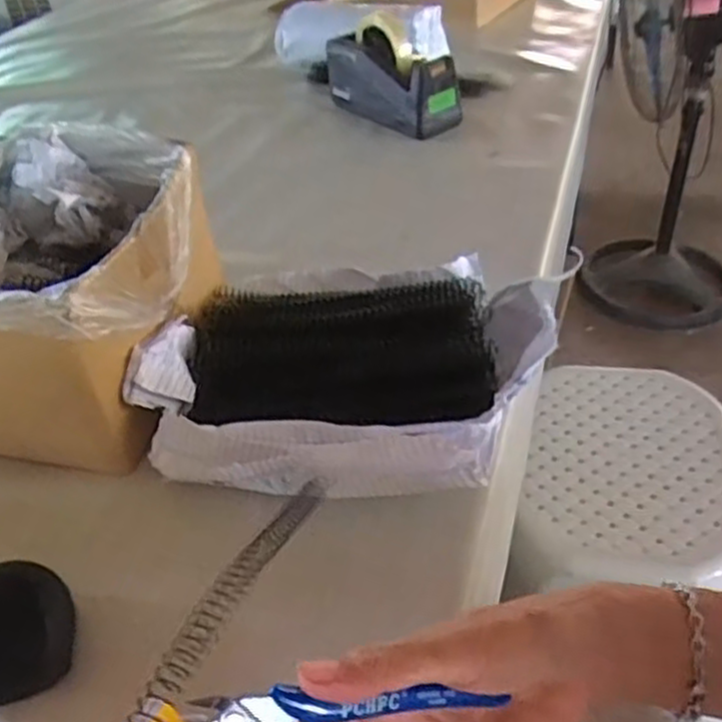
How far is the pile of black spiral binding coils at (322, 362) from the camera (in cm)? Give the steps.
Edge pixels: (188, 363), (493, 348)
Physical size ≈ 24.9 cm
Size in pixels = √((493 − 188)² + (363 − 348)²) = 305 px
Focal length ≈ 750 px
Depth = focal length × physical size / size in pixels = 750 × 24.9 / 305 = 61.2 cm
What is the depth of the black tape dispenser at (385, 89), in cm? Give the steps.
Edge pixels: (328, 80), (461, 104)
Physical size ≈ 18.1 cm
Size in pixels = √((461 − 328)² + (104 − 80)²) = 135 px
Depth = focal length × physical size / size in pixels = 750 × 18.1 / 135 = 100.6 cm
